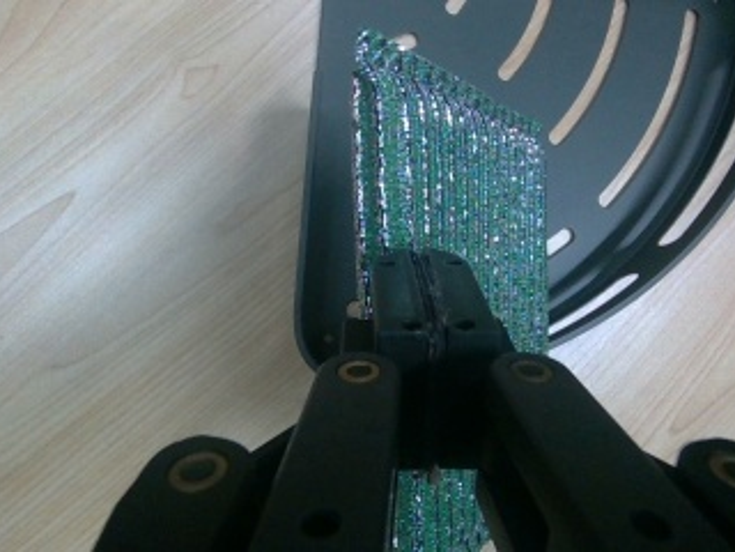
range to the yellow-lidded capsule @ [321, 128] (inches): Not visible.
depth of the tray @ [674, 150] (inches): 10
